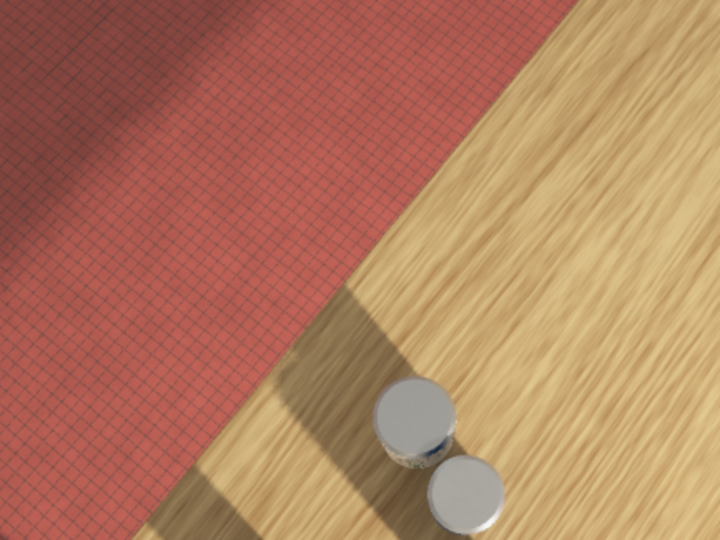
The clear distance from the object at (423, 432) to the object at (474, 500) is 11 mm.
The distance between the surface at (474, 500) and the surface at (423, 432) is 75 mm.
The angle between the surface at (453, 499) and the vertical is 90°.
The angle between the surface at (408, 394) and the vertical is 90°.
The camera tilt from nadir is 19°.
